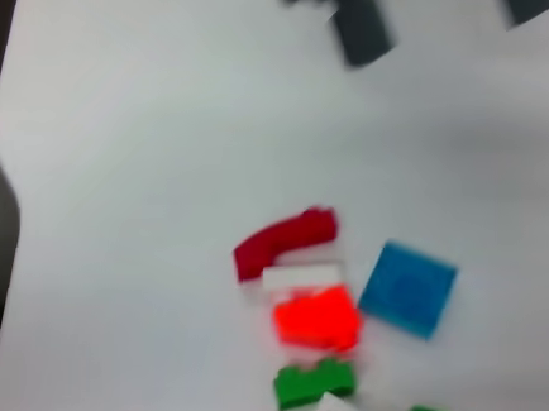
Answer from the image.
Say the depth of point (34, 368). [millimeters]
308 mm.

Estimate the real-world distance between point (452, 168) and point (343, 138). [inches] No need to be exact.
2 in.

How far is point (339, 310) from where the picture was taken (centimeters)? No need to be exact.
31 cm.

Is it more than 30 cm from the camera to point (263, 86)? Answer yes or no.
Yes.

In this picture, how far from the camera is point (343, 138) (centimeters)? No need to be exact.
37 cm.

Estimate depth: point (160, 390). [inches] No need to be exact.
12 in.

